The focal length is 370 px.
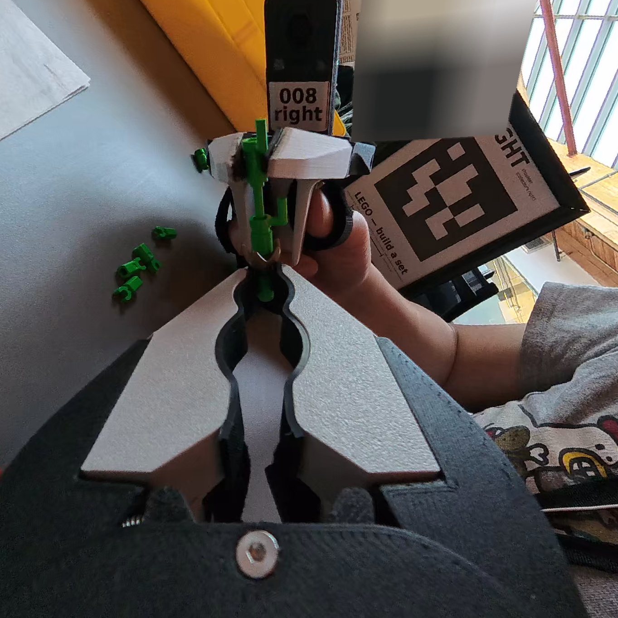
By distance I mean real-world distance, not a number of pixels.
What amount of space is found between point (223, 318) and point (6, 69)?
147 mm

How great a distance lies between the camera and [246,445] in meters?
0.175

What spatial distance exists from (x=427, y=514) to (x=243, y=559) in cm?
3.0

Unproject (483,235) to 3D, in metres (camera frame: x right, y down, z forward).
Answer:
(0.264, -0.116, 0.597)

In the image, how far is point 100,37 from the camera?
0.213 m

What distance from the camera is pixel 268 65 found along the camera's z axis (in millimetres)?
223

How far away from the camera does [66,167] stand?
143mm

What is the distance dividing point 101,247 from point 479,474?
0.148 meters

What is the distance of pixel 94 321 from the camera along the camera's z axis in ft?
0.411

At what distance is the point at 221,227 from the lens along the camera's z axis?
0.198 metres

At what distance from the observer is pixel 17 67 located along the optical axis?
140mm

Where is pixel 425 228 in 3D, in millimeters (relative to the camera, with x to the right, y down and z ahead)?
(183, -131, 615)

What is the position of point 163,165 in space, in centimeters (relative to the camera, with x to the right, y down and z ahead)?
(-9.3, -9.1, 21.9)

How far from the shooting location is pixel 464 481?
0.067 metres

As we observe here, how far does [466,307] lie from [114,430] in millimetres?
1456

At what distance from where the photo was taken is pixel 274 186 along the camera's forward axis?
13.2 centimetres

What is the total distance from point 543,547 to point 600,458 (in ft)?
0.918

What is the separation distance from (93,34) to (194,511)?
0.274 m
